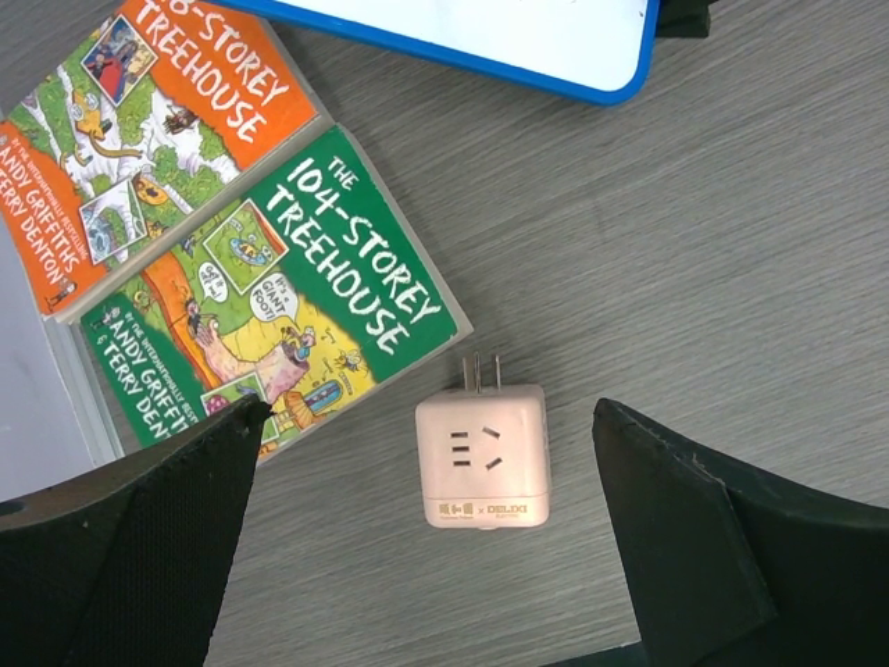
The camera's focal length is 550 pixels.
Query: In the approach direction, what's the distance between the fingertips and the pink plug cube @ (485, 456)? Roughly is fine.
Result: 3 centimetres.
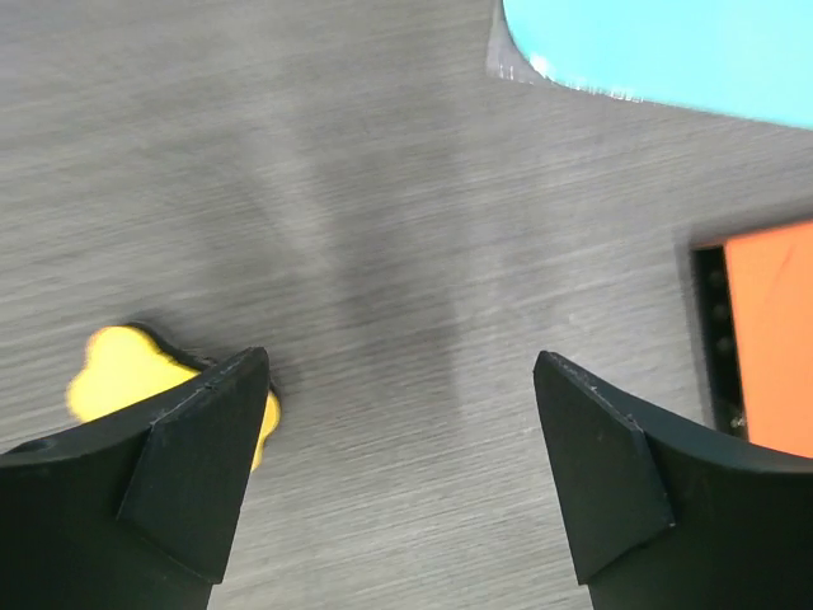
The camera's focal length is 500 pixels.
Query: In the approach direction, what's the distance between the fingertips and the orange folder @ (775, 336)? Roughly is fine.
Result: 4 centimetres.
